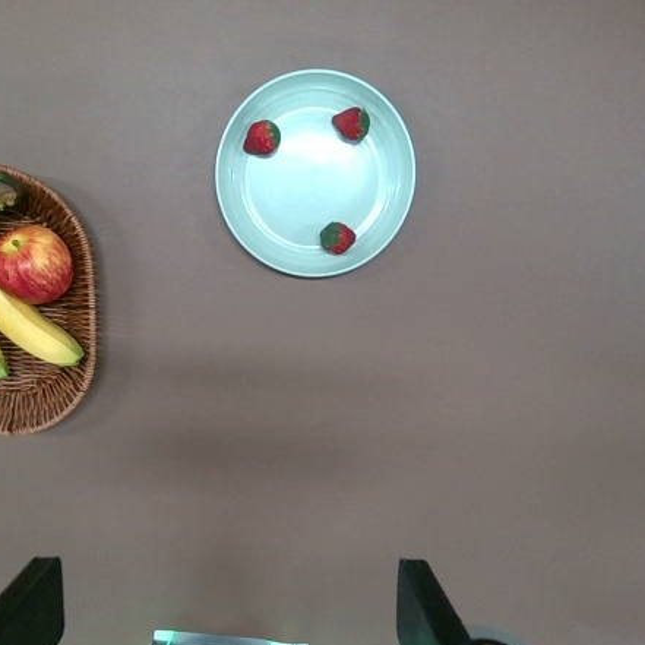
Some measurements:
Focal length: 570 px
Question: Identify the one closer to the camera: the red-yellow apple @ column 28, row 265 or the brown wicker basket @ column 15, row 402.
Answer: red-yellow apple

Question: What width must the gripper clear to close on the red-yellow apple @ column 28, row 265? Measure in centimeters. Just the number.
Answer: 7.8

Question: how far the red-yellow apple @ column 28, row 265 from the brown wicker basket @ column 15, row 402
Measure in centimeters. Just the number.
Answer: 17.2

